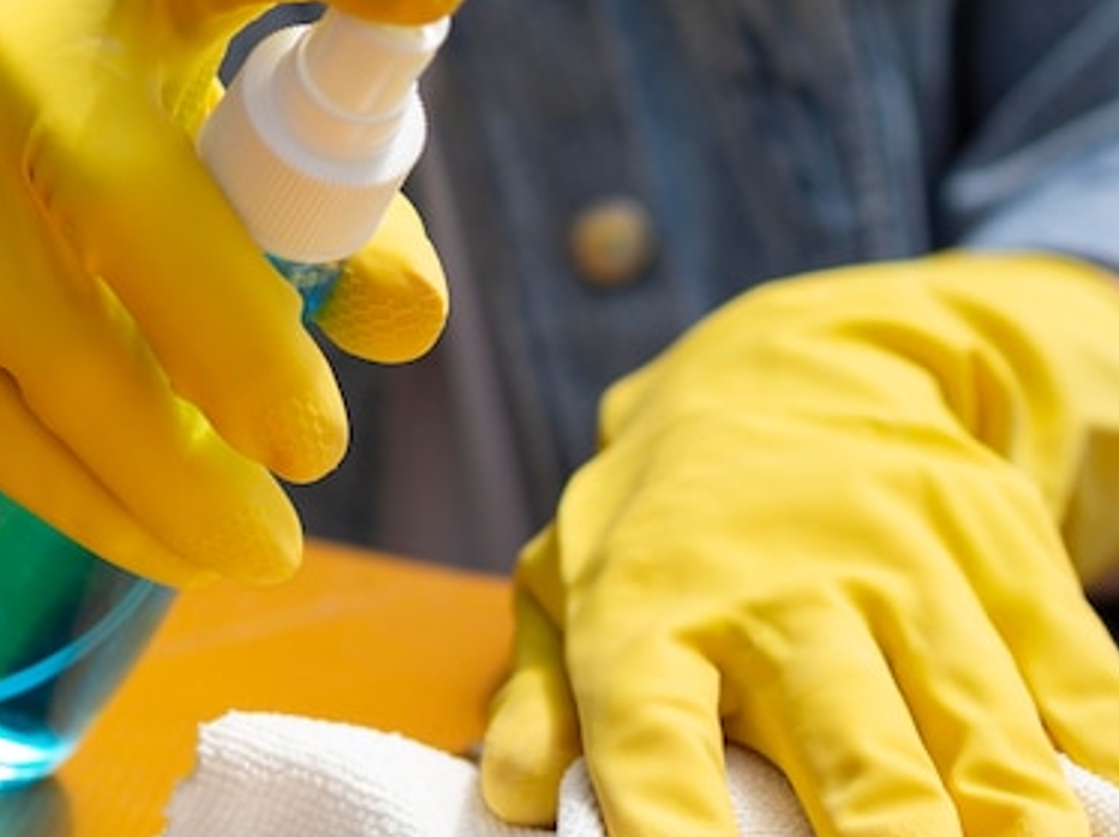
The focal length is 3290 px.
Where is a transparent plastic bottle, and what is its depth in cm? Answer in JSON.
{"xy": [43, 596], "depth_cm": 70.9}
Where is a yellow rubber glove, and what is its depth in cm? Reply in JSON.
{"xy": [860, 596], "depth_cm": 71.8}
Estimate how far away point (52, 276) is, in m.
0.648
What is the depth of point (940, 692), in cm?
68.9
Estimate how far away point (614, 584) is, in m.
0.735
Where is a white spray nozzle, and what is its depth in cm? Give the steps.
Pixel: (321, 133)
Opposite edges: (258, 243), (387, 25)
Apparent span = sqrt((387 - 258)^2 + (243 - 25)^2) = 253 px
True span ≈ 4.8 cm
Distance = focal length * true span / apparent span = 3290 * 4.8 / 253 = 62.4 cm
